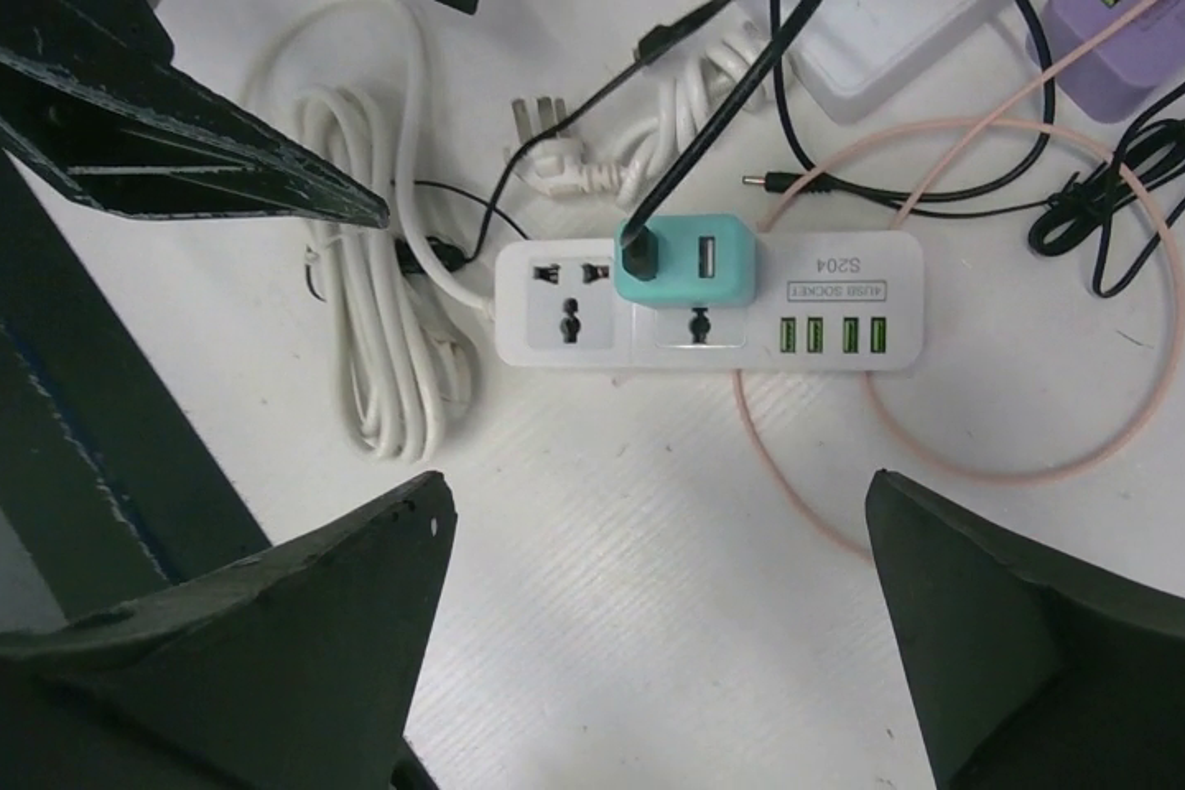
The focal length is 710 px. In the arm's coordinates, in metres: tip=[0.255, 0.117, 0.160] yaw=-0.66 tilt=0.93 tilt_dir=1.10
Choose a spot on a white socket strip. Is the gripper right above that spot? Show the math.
White socket strip: pixel (833, 316)
Going straight down, the gripper lands at: (750, 453)
Offset right in the image ~ 0.034 m
Offset up in the image ~ 0.049 m
Image right, in the arm's axes = (cos(yaw), sin(yaw)) = (cos(-0.66), sin(-0.66)) = (0.790, -0.613)
Image up, in the arm's axes = (-sin(yaw), cos(yaw)) = (0.613, 0.790)
Move = offset right * image right + offset up * image up = 0.034 * (0.790, -0.613) + 0.049 * (0.613, 0.790) = (0.057, 0.018) m
Goal = tip + move = (0.255, 0.117) + (0.057, 0.018) = (0.312, 0.135) m
Length of the move = sqrt(0.057**2 + 0.018**2) = 0.060 m
Lined up (within 0.02 m)? 0.060 >= 0.02, so no
